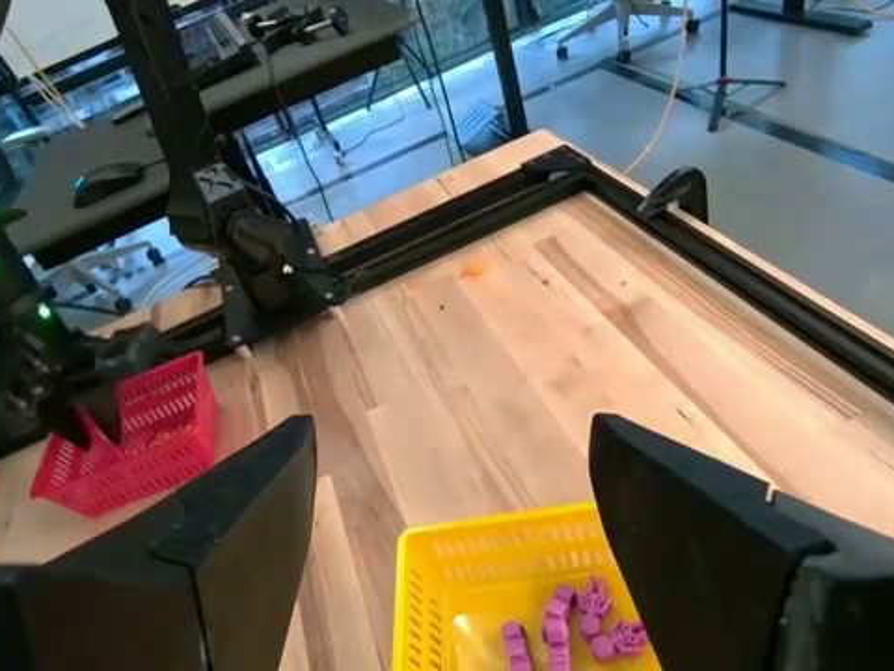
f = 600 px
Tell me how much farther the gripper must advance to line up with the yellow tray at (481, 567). 0.197m
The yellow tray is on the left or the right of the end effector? right
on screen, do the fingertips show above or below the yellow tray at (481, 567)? above
